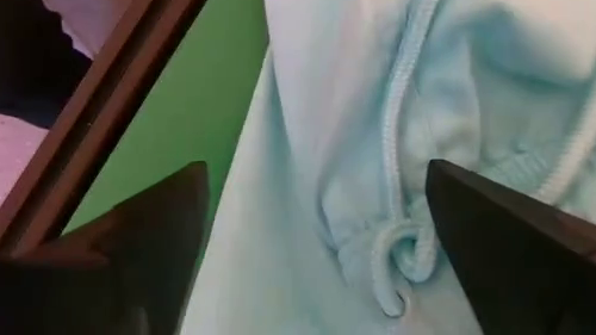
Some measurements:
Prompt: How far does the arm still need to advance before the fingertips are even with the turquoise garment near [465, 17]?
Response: Close to 26 mm.

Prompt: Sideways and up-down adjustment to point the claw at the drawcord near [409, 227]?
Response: 27 mm to the right and 14 mm down should do it.

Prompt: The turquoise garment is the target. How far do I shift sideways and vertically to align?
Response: Adjust 46 mm to the right and 44 mm up.

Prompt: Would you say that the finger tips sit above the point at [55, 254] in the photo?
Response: Yes.

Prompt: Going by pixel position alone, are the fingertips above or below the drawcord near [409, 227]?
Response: In the shot, the fingertips are above the drawcord near [409, 227].

